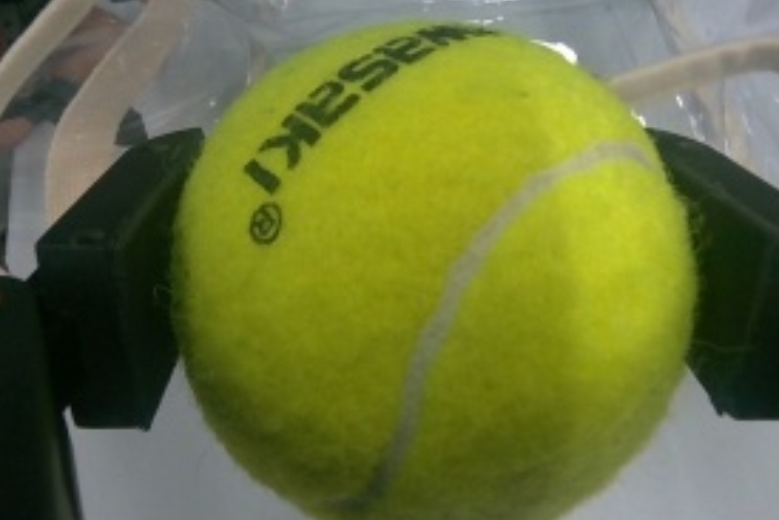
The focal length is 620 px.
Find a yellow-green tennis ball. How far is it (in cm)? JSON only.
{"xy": [433, 277], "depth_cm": 6.2}
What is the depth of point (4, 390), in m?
0.057
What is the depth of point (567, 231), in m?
0.063
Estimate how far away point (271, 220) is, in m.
0.069
